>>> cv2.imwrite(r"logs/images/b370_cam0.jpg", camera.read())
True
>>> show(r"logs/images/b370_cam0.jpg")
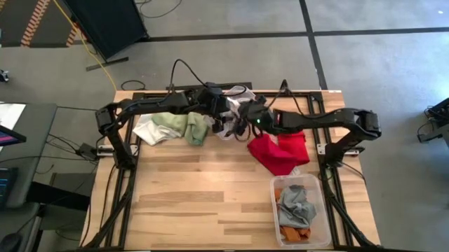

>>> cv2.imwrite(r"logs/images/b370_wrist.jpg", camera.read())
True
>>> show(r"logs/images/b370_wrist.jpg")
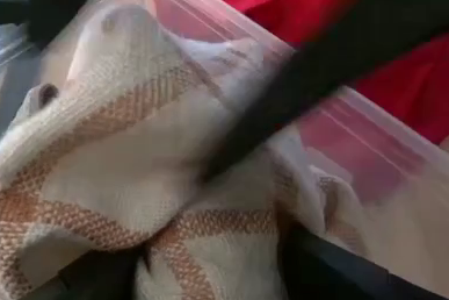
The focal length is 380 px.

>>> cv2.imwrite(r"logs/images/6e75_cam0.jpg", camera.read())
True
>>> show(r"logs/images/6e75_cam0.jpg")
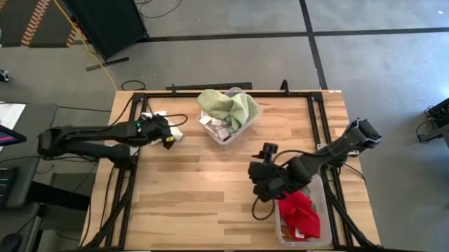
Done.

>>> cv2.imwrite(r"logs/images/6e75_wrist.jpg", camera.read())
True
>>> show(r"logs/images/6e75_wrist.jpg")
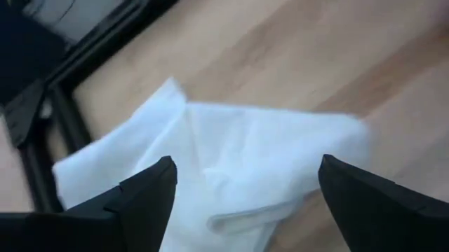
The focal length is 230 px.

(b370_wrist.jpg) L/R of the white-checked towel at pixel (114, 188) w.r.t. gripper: left
